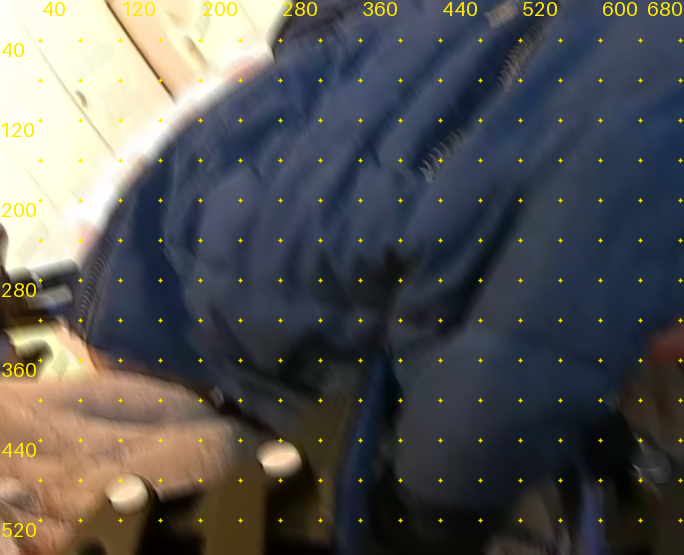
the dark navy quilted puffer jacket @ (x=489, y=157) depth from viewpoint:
10.6 cm
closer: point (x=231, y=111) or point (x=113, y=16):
point (x=231, y=111)
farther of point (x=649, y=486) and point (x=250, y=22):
point (x=250, y=22)
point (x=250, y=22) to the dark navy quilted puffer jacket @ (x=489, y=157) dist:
195.8 cm
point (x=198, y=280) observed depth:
17.8 cm
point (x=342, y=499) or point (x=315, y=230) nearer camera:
point (x=342, y=499)
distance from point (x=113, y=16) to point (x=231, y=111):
266.3 cm
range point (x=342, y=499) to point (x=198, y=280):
11.7 cm
